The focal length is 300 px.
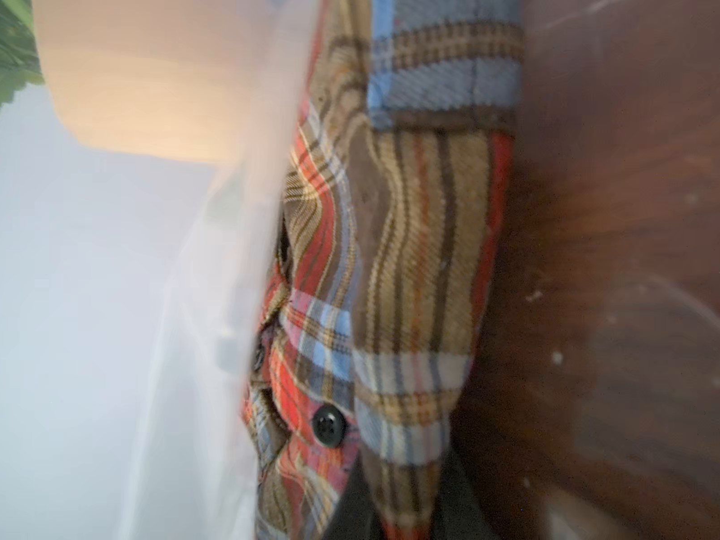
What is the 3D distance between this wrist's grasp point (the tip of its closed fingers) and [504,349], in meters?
0.044

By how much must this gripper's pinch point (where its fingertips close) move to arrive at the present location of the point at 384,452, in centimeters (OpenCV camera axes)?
(-0.6, -1.6, -3.1)

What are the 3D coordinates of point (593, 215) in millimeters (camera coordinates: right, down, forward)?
(48, -10, 58)

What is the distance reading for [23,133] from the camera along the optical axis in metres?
0.403

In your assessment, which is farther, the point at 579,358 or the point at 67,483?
the point at 67,483

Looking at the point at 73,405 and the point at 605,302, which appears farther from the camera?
the point at 73,405

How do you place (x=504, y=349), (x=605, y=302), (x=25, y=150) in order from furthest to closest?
(x=25, y=150) > (x=504, y=349) > (x=605, y=302)

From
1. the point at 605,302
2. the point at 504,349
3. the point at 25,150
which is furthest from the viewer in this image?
the point at 25,150

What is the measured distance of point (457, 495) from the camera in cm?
6.2

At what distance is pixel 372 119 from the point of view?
6.1cm

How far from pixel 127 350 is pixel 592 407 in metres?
0.540

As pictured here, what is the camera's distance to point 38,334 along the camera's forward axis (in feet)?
1.415

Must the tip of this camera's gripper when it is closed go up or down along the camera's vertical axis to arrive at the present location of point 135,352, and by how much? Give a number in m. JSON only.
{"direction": "down", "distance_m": 0.057}

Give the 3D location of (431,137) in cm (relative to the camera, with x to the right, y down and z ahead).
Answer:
(1.5, -2.5, 5.9)

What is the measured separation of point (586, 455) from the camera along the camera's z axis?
0.060 m

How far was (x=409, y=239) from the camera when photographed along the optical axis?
0.202 feet

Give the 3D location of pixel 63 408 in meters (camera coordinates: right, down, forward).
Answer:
(-0.407, 0.178, 0.444)

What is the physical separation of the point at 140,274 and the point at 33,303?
0.131 metres

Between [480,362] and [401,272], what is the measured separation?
0.042 metres

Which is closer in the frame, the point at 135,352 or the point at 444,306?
the point at 444,306

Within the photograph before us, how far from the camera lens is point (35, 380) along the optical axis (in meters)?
0.437

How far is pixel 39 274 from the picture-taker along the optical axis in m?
0.424

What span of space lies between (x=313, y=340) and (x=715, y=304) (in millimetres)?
116

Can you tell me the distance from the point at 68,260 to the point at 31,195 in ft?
0.278

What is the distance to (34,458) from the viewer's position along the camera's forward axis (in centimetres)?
44.4

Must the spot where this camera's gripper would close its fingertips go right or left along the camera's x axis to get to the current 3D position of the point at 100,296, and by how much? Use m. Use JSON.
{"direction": "left", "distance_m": 0.363}
